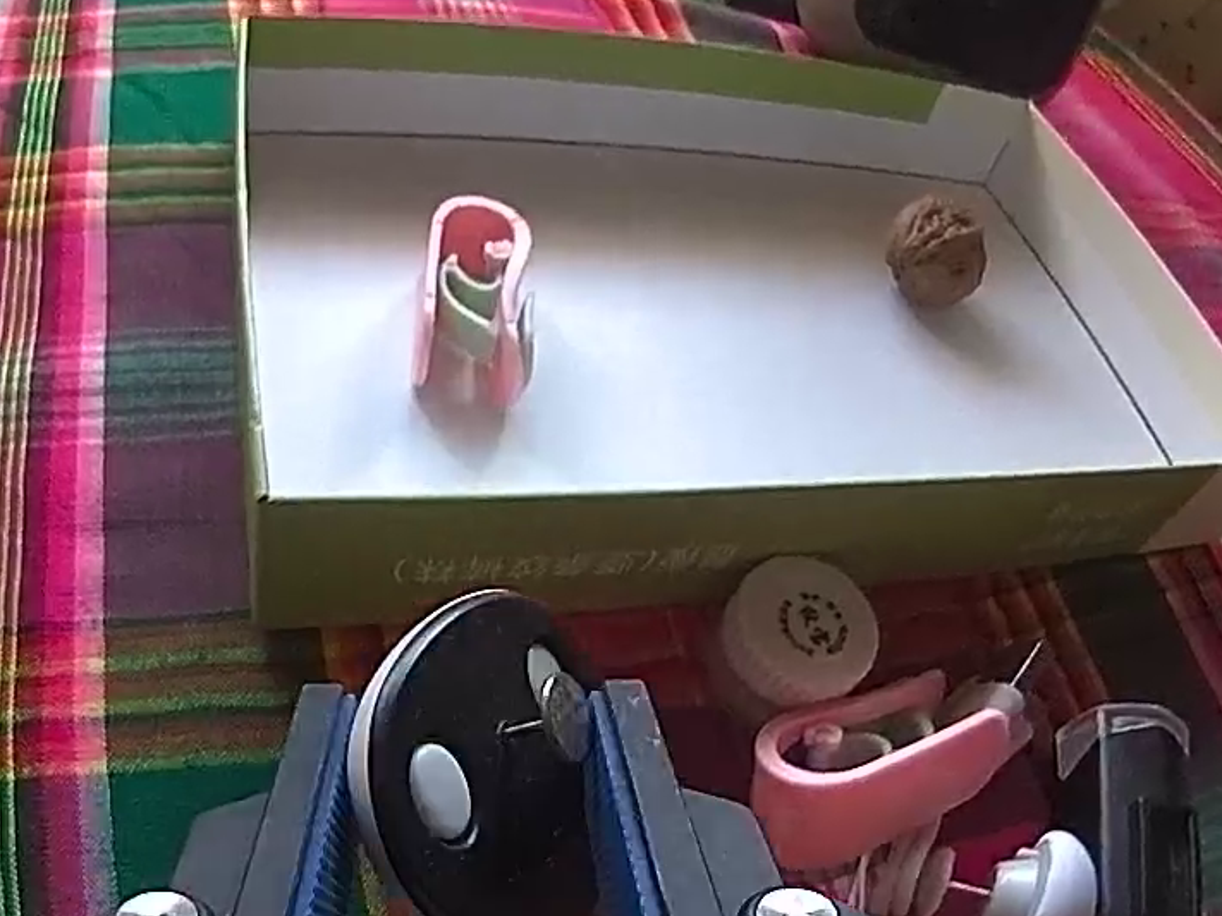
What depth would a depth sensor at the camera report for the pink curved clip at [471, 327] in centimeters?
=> 20.6 cm
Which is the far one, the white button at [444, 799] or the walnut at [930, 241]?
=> The walnut
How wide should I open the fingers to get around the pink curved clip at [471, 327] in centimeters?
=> 2.2 cm
